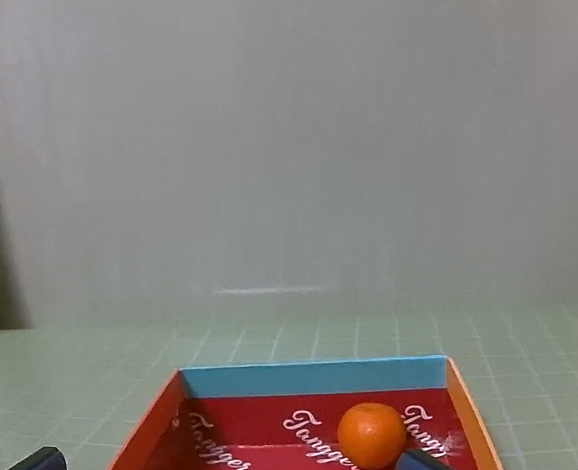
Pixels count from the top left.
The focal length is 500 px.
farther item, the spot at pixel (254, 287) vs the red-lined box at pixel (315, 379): the spot at pixel (254, 287)
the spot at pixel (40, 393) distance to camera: 39.4 cm
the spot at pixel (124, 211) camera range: 58.1 cm
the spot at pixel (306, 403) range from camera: 28.9 cm
